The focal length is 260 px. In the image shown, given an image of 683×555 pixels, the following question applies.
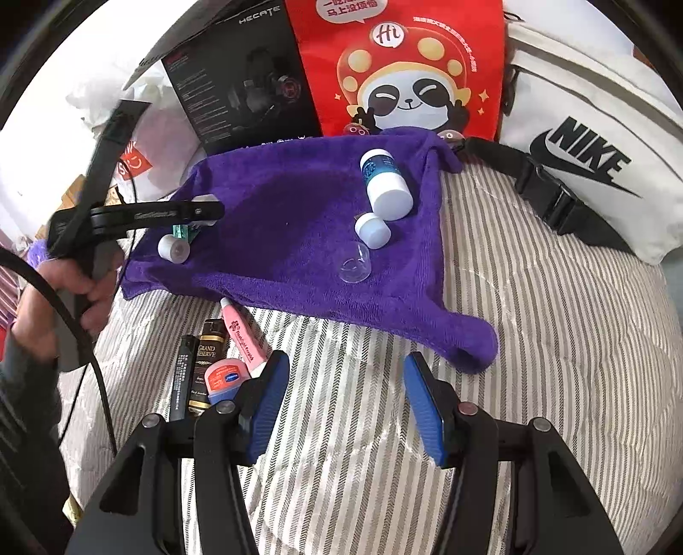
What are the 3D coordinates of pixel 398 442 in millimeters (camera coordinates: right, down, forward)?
(31, 92, 138)

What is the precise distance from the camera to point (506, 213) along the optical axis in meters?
0.217

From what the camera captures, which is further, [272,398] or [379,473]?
[379,473]

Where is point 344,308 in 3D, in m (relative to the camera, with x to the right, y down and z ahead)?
(-0.002, 0.011, 0.156)

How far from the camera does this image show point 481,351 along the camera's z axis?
13.7 centimetres

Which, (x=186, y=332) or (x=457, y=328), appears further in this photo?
(x=186, y=332)

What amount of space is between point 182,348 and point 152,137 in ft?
1.095

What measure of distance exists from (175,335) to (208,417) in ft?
0.625

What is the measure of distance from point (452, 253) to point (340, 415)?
0.499 ft

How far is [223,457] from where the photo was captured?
5.3cm

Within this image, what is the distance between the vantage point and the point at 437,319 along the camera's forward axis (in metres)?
0.139

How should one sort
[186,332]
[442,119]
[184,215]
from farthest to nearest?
[442,119]
[186,332]
[184,215]

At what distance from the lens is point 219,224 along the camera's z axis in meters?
0.277

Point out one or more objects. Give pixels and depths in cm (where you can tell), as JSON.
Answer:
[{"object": "white Nike bag", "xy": [589, 158]}, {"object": "black-and-gold tube", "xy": [203, 364], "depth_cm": 17.9}, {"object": "pink tube", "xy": [243, 337], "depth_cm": 18.4}, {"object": "blue-and-white bottle", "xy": [383, 181], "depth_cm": 20.5}, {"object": "small white cap", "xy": [373, 229], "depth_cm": 19.7}, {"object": "clear cap", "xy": [354, 266]}]

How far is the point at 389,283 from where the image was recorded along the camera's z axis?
18.8 centimetres

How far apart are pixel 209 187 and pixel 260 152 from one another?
0.304 ft

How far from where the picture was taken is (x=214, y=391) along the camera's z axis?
15.3cm

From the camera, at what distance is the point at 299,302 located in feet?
0.546
